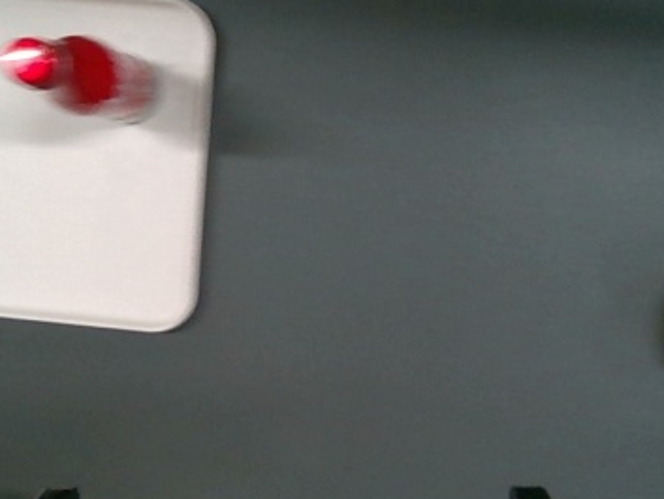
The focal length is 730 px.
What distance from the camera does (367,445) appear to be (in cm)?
61.7

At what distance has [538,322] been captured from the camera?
1.977ft

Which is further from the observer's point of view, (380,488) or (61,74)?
(380,488)

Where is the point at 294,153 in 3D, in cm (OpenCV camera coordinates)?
(-3.0, -7.8, 58.8)

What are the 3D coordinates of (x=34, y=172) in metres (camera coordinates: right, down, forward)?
(-0.243, -0.063, 0.592)

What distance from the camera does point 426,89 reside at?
22.87 inches

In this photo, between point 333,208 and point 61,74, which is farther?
point 333,208

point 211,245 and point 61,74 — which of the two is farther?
point 211,245

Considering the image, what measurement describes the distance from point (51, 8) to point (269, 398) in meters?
0.36

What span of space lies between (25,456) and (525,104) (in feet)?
1.69

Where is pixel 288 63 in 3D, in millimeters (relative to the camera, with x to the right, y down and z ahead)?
(-35, -149, 580)

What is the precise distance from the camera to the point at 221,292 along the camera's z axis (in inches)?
23.74

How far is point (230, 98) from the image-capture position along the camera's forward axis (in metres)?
0.58

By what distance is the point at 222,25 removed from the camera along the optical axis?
577 mm

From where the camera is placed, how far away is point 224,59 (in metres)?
0.58

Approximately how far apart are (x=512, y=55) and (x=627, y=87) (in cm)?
9.6

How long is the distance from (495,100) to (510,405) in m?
0.25

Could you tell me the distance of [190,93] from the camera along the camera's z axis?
0.58m

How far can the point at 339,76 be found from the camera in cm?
58.0

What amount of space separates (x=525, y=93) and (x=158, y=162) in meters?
0.30

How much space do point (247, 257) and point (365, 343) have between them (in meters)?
0.12
